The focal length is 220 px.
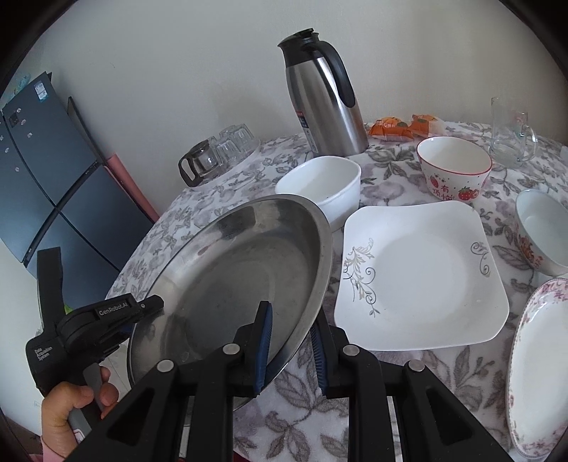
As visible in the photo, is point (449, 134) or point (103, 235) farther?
point (103, 235)

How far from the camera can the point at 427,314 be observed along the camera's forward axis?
165 millimetres

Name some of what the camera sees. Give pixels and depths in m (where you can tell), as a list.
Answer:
- plain white bowl (323, 188): 0.336 m
- steel plate (234, 270): 0.220 m
- strawberry-print bowl (454, 174): 0.183 m
- floral bowl (543, 231)
- square white plate (422, 277): 0.190 m

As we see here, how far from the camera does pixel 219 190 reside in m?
0.53

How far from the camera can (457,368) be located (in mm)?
124

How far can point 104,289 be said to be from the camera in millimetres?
999

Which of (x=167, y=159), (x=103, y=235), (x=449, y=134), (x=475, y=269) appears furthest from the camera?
(x=103, y=235)

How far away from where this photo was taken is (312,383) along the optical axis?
0.566ft

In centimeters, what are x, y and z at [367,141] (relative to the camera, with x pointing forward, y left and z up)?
(39.6, -16.8, 22.8)

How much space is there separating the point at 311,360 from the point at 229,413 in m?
0.15

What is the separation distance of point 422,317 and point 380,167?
10.11 inches

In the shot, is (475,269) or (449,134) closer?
(475,269)

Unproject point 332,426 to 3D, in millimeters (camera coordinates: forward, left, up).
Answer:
(138, -38, -150)

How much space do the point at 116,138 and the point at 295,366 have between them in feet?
5.00

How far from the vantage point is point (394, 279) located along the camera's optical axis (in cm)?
20.2

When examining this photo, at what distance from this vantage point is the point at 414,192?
27.1 centimetres

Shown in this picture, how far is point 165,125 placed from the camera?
74.8 cm

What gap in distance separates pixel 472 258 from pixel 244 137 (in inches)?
24.86
